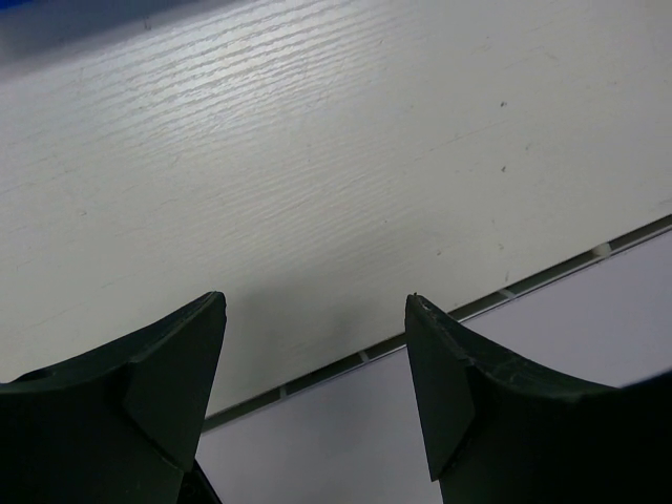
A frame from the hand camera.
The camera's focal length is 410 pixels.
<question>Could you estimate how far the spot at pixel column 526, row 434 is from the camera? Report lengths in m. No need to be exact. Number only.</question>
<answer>0.06</answer>
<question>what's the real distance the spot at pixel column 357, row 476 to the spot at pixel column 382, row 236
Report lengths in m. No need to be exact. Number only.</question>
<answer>0.15</answer>
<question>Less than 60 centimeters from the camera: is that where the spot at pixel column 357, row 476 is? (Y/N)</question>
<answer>Y</answer>
